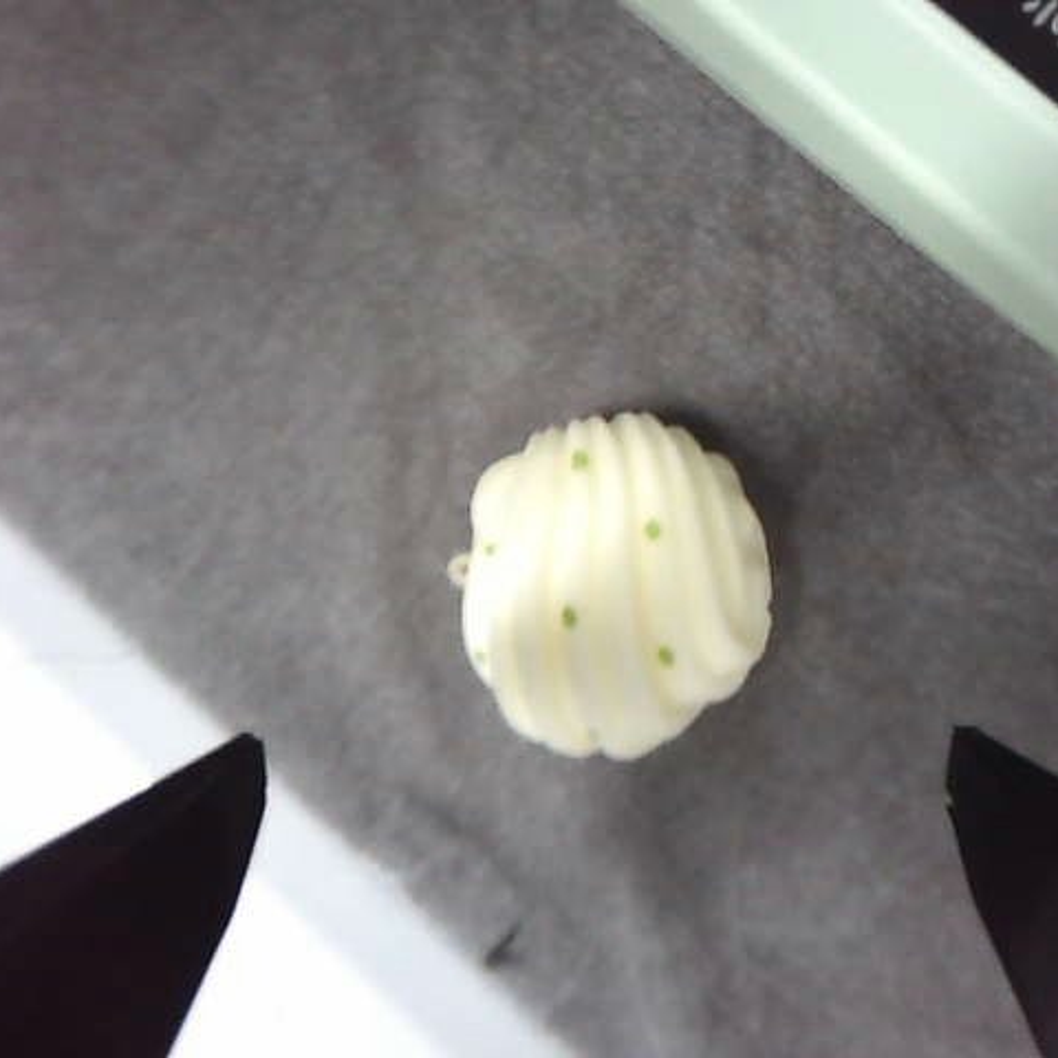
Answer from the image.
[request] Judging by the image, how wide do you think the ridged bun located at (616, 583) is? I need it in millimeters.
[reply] 54mm.
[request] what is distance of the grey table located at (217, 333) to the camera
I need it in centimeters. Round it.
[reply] 19cm.
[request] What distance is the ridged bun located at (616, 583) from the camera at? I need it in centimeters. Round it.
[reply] 16cm.
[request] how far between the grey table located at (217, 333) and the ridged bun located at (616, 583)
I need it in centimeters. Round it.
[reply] 10cm.
